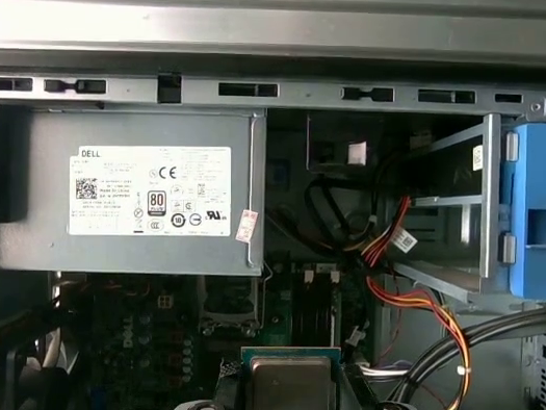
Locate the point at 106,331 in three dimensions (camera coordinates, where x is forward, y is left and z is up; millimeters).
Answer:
(336, 138, -105)

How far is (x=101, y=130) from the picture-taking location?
0.646 ft

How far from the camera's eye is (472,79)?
0.192 meters

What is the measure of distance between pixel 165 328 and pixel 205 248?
170 mm

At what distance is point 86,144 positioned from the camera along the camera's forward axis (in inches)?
7.74

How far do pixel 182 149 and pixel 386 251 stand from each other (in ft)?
0.674

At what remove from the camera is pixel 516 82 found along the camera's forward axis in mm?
195

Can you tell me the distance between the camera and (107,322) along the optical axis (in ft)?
1.103

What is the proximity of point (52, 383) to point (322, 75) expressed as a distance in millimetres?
228

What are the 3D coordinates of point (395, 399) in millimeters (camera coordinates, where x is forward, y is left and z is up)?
(280, -85, -134)

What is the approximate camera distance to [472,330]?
262 millimetres

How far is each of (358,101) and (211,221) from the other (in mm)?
89

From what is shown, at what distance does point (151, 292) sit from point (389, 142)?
0.769ft

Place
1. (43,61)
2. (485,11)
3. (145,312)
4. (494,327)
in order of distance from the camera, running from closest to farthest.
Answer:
(43,61) → (494,327) → (145,312) → (485,11)

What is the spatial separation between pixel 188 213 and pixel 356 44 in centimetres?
24.4

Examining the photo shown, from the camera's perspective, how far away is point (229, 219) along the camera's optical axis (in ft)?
0.650

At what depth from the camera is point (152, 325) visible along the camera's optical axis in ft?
1.101

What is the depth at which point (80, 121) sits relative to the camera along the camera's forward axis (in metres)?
0.197

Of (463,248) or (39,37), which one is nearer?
(39,37)

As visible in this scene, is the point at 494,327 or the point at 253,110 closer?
the point at 253,110

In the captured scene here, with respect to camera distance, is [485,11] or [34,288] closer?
[34,288]

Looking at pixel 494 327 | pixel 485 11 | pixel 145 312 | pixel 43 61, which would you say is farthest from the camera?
pixel 485 11

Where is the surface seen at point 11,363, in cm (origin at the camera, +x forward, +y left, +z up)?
(19.3, 12.6, -7.7)
